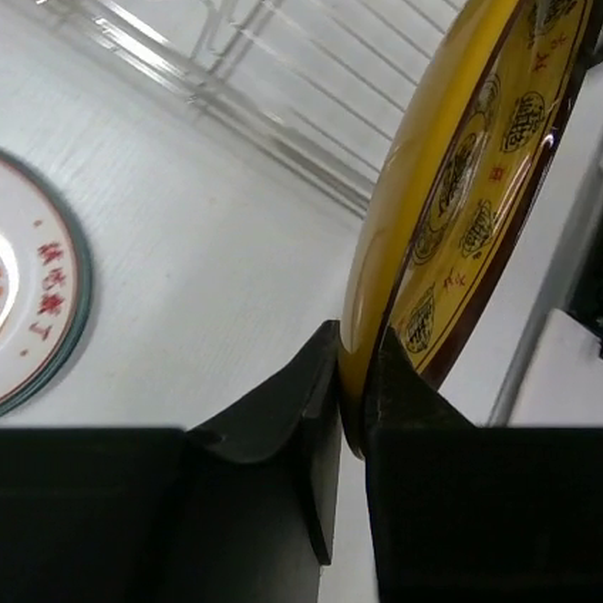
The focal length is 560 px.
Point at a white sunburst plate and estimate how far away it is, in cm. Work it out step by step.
Location: (12, 258)
Edges: (12, 158), (12, 407)
Apparent size = 407 - 158 = 249 px
Actual size ≈ 15.2 cm
Depth = focal length * actual size / apparent size = 560 * 15.2 / 249 = 34.2 cm
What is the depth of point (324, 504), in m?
0.117
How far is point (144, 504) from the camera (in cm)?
3.9
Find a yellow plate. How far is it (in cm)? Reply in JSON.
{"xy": [472, 148], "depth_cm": 18.1}
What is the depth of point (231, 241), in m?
0.420
